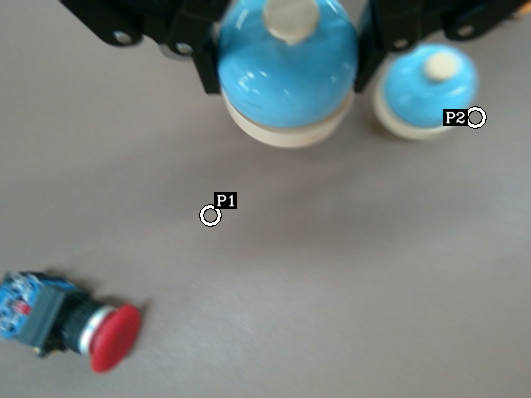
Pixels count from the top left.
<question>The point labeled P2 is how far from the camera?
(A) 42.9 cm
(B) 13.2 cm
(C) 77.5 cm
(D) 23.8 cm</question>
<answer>D</answer>
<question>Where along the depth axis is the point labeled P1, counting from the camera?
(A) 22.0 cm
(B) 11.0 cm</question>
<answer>A</answer>
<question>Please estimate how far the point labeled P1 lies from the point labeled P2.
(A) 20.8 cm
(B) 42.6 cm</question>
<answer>A</answer>
